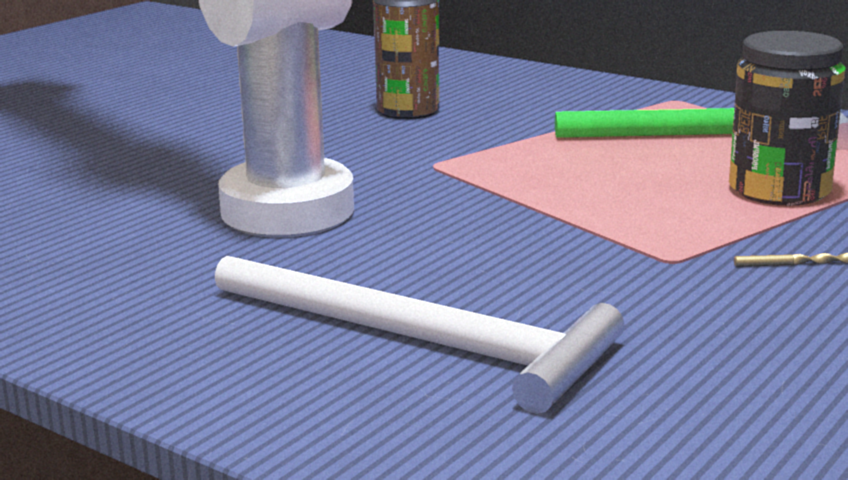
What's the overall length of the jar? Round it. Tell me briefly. It's 15 cm long.
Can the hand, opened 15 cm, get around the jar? Yes.
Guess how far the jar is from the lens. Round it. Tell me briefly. Looks like 104 cm.
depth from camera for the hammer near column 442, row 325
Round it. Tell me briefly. About 84 cm.
